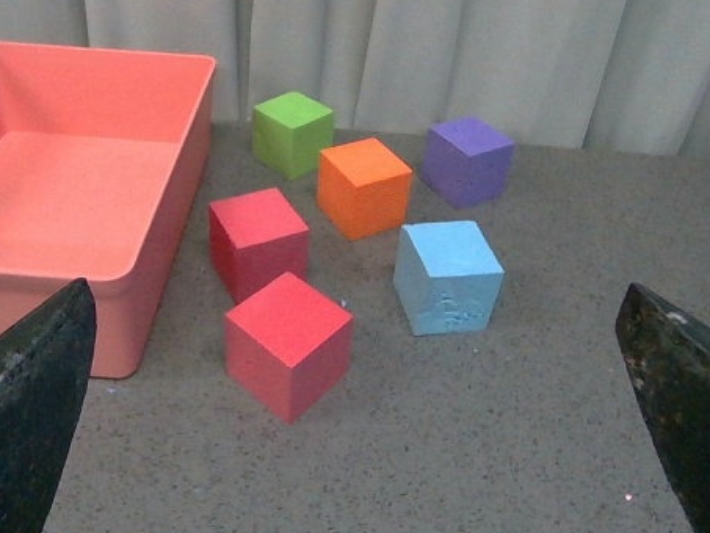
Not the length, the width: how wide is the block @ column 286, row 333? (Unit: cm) The block @ column 286, row 333 is roughly 8.5 centimeters across.
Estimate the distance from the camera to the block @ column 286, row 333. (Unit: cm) Along the camera's viewing axis, the block @ column 286, row 333 is 38.8 centimeters out.
